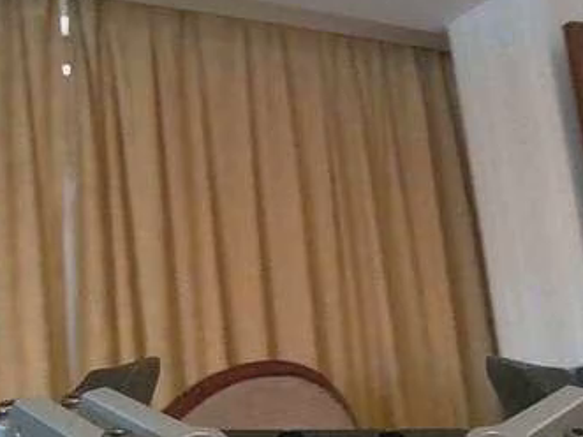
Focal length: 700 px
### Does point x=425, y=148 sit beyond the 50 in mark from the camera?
Yes

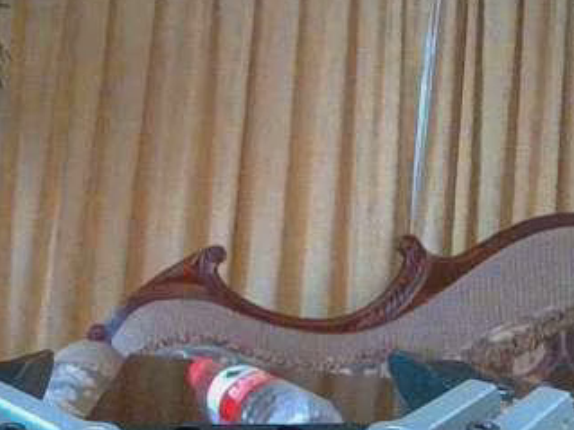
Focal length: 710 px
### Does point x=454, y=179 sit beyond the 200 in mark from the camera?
No

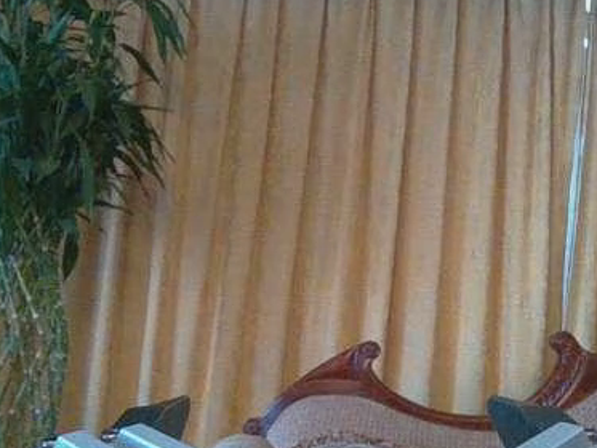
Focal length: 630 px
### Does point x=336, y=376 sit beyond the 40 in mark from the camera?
Yes

